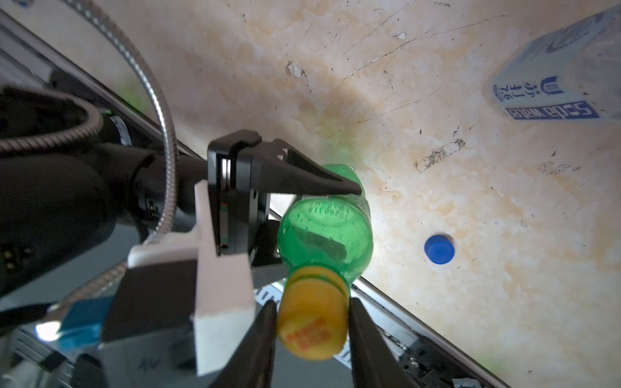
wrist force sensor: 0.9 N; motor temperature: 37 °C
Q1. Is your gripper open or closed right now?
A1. It is partly closed, with its jaws around an object.

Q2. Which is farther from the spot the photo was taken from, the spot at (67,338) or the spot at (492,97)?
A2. spot at (492,97)

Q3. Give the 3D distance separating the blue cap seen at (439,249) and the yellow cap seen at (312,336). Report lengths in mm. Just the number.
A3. 246

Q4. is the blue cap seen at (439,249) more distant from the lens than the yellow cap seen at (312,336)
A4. Yep

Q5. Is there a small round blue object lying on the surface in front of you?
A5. Yes, a small round blue object is lying on the surface.

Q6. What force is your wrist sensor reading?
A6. 0.9 N

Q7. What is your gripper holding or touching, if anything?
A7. It is holding a green bottle-like object with a yellow-orange end.

